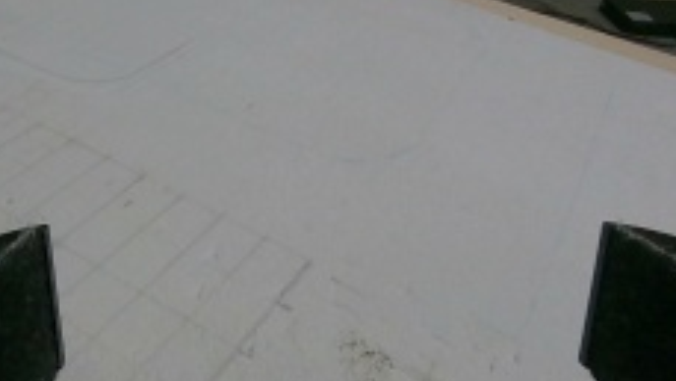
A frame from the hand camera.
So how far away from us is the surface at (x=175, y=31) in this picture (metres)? 0.350 m
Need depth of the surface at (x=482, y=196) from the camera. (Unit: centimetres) 28.0 cm
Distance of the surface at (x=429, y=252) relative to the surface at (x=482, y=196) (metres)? 0.046 m
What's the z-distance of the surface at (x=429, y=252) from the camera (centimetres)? 24.7 cm
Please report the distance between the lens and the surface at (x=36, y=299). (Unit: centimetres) 8.8 cm
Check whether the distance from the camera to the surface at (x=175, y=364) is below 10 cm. nope
